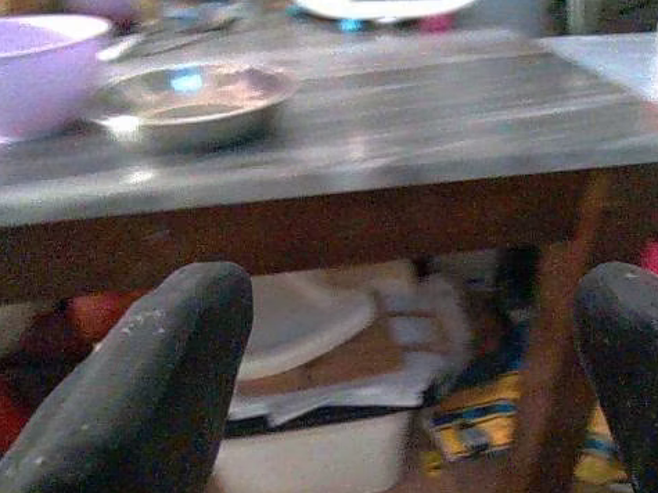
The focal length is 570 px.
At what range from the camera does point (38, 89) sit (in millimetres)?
378

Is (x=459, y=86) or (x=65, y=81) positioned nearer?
(x=65, y=81)

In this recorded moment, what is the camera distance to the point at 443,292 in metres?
0.973

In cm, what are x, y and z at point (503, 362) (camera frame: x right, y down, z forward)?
(30.0, 20.0, 94.9)

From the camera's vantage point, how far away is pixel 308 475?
2.943 feet

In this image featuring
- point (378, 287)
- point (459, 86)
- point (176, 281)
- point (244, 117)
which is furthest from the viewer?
point (378, 287)

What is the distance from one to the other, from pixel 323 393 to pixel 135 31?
0.536m

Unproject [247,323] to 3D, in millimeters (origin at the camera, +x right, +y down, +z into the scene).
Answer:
(-15, 14, 104)

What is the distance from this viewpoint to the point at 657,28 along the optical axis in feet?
2.377

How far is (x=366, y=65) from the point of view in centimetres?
56.0

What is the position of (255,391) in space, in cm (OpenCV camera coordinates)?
(-10.4, 20.5, 80.6)

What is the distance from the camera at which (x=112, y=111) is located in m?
0.406

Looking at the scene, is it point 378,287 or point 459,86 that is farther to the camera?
point 378,287

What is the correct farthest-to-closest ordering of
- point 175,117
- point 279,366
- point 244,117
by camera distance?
point 279,366 → point 175,117 → point 244,117

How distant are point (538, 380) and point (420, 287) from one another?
446mm

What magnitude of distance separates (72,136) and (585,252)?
0.391 metres

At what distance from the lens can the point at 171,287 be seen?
0.084 m

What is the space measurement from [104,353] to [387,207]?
0.325 meters

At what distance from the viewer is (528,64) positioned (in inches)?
21.27

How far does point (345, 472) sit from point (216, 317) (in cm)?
89.7

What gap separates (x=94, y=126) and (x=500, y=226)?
305 millimetres

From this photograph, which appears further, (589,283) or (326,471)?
(326,471)

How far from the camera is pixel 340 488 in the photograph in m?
0.932
